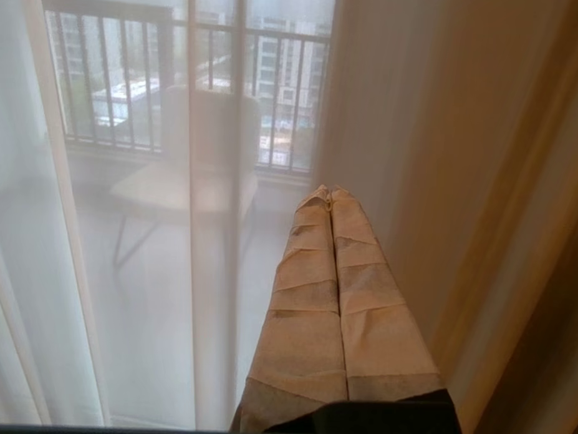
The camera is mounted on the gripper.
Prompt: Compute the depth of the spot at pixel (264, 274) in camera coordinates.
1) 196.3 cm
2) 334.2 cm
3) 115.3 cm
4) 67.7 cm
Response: 4

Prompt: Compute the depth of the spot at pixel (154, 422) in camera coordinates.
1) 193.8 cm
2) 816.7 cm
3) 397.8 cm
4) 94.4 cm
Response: 4

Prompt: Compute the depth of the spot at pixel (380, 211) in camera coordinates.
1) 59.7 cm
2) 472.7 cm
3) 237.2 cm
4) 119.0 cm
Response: 1

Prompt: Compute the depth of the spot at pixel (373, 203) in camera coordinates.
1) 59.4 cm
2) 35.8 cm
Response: 1

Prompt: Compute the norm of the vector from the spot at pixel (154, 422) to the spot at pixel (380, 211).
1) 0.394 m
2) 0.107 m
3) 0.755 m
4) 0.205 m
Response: 3

